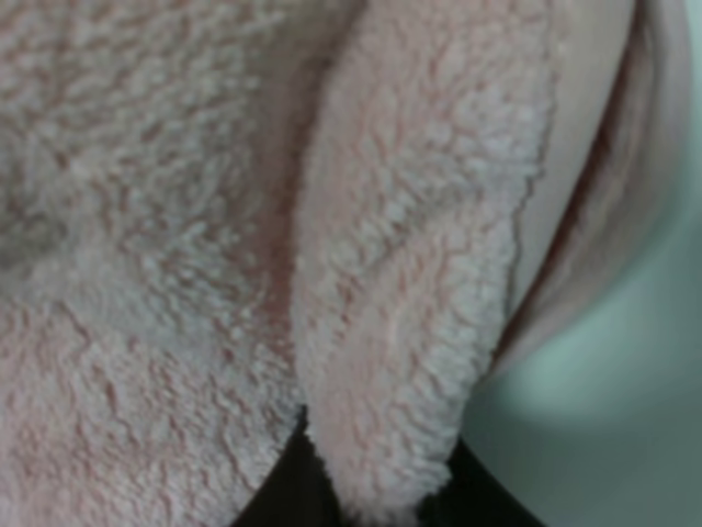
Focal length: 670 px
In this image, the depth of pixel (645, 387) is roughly 122 mm.
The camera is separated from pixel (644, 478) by 132 mm.
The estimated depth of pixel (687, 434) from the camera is 127 mm.
